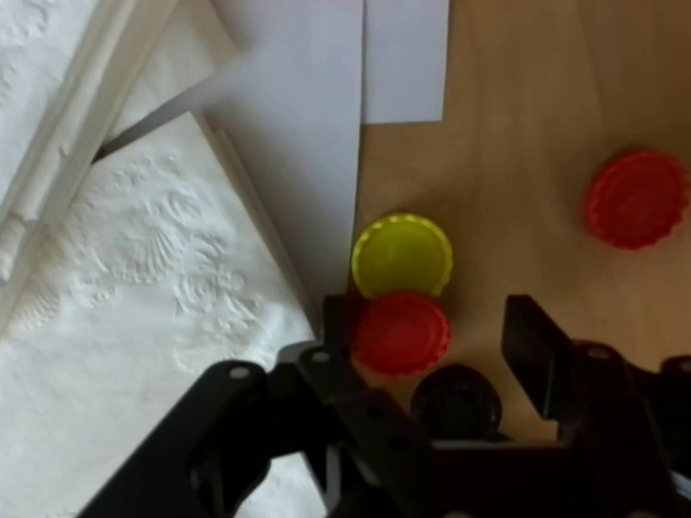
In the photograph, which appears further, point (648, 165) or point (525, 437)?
point (525, 437)

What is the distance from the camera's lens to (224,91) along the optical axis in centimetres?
14.7

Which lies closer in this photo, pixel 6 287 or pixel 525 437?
pixel 6 287

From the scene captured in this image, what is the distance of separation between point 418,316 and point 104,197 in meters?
0.096

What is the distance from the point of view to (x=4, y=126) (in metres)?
0.123

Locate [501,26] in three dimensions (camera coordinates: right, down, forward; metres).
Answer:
(0.044, -0.066, 0.151)

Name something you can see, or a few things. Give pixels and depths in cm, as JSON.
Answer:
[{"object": "black cap", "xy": [456, 403], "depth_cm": 17.8}, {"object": "yellow cap", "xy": [402, 253], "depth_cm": 16.2}]

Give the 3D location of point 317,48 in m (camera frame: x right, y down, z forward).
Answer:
(-0.008, -0.059, 0.147)

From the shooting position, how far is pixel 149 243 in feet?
0.490

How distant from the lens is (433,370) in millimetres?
181

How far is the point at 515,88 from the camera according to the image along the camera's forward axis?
0.511ft

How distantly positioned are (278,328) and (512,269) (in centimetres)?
7.7

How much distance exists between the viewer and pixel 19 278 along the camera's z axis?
14.2 cm

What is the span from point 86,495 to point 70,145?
0.113m

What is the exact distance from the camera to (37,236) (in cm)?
14.0

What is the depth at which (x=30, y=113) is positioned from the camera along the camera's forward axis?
0.404 feet

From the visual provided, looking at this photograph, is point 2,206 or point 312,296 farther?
point 312,296

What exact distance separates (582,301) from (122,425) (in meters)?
0.153
